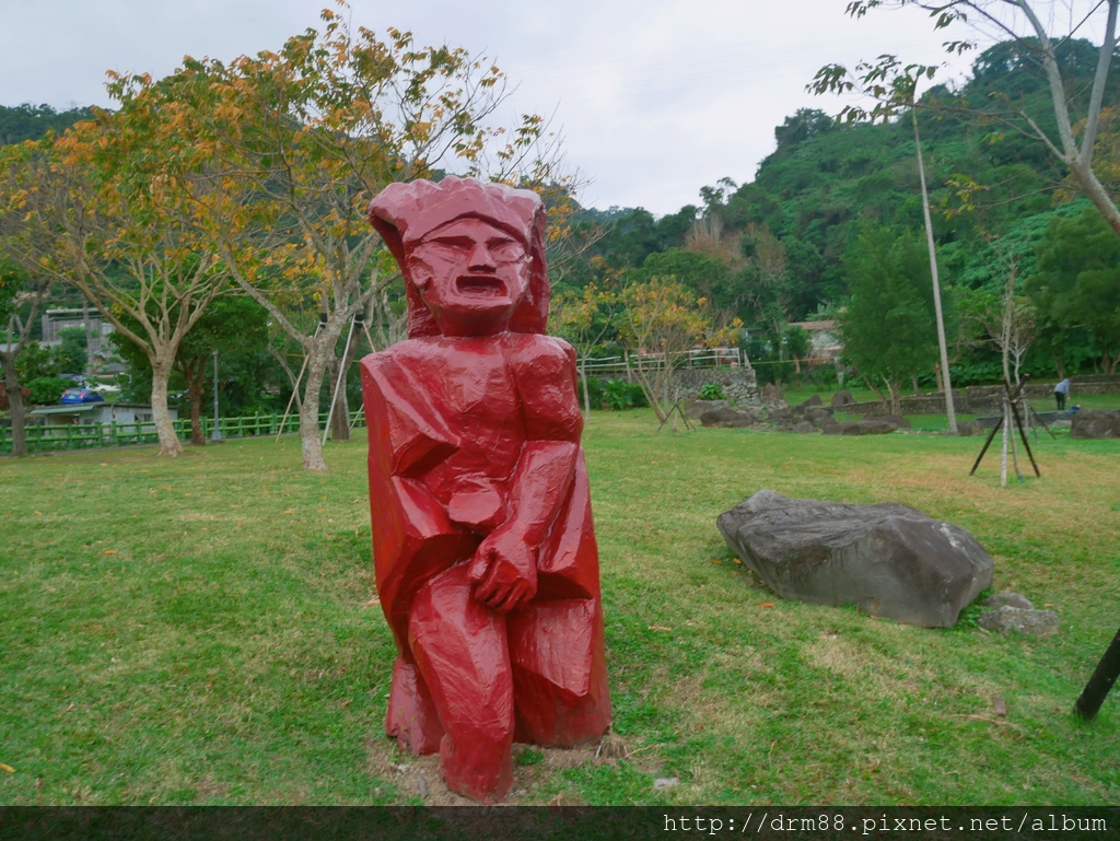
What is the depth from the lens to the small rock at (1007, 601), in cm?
553.5
